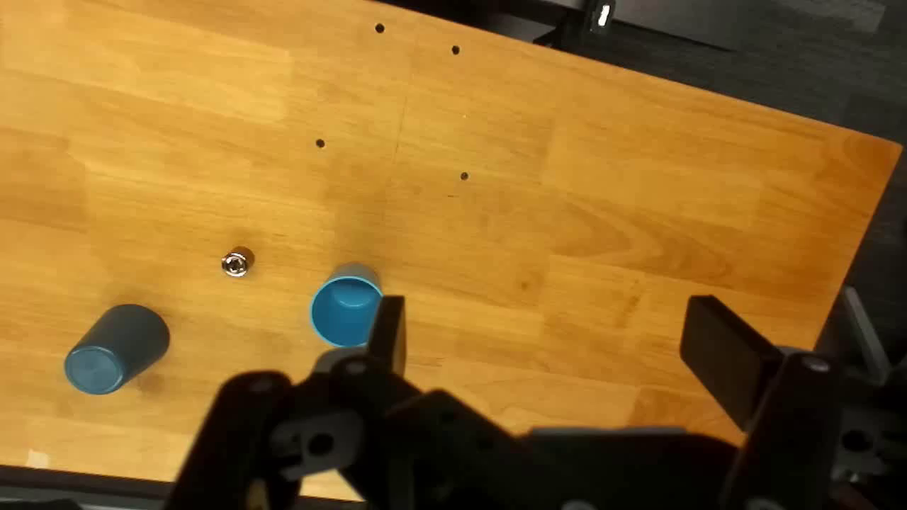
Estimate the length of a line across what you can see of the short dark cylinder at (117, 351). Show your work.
Real span ≈ 7.2 cm
Opposite edges: (96, 322), (134, 375)
Span in pixels = √((134 − 96)² + (375 − 322)²) = 65 px
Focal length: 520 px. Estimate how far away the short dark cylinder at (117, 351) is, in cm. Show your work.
Depth = focal length × real span / span in pixels = 520 × 7.2 / 65 = 57.6 cm
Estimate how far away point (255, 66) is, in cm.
53.4
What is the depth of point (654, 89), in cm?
57.6
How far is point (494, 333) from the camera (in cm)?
64.1
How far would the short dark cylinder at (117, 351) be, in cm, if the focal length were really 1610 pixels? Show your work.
Depth = focal length × real span / span in pixels = 1610 × 7.2 / 65 = 178.3 cm
